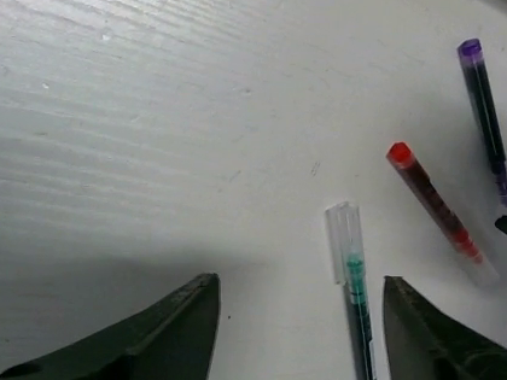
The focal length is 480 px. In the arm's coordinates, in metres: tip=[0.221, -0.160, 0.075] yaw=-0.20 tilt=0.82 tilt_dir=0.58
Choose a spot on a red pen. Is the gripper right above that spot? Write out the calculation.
Red pen: pixel (401, 156)
Going straight down, the gripper lands at: (211, 231)
Offset right in the image ≈ 0.101 m
Offset up in the image ≈ 0.022 m
Image right, in the arm's axes = (cos(yaw), sin(yaw)) = (cos(-0.20), sin(-0.20)) = (0.980, -0.199)
Image up, in the arm's axes = (-sin(yaw), cos(yaw)) = (0.199, 0.980)
Move = offset right × image right + offset up × image up = 0.101 × (0.980, -0.199) + 0.022 × (0.199, 0.980) = (0.103, 0.001) m
Target = tip + move = (0.221, -0.160) + (0.103, 0.001) = (0.324, -0.159) m
Length of the move = √(0.103² + 0.001²) = 0.103 m
Lined up (within 0.02 m)? 0.103 ≥ 0.02, so no
